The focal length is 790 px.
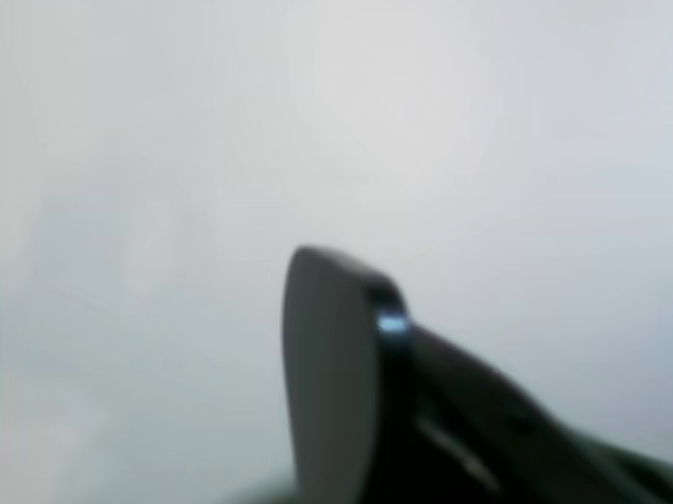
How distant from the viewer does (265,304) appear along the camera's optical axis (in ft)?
0.811

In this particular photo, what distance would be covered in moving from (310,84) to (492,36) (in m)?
0.057

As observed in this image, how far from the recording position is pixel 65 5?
32.4cm

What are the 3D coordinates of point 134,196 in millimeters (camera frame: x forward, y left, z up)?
(274, 71, 20)

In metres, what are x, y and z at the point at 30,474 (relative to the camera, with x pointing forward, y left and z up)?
(0.233, 0.096, -0.071)

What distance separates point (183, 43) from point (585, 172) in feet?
0.479

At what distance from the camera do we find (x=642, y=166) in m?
0.249

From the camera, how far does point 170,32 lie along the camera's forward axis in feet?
1.003

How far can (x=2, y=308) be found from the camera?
261 mm

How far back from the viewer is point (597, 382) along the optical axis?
0.223 metres

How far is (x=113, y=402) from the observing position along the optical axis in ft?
0.787

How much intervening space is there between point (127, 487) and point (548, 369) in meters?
0.122

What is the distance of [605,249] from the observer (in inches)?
9.43

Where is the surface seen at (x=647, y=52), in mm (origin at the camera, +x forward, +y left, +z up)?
(266, -85, 56)

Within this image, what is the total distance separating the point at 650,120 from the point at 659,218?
0.031 m

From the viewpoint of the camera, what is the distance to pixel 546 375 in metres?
0.225

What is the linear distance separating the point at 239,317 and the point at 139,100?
0.100m

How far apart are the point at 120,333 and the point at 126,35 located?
0.127 meters
